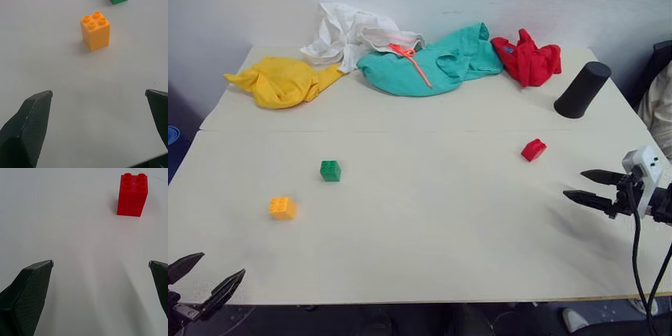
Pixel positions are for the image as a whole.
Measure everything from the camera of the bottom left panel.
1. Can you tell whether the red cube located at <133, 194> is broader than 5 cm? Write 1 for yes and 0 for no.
0
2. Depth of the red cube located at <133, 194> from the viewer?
Roughly 15.4 cm from the viewpoint.
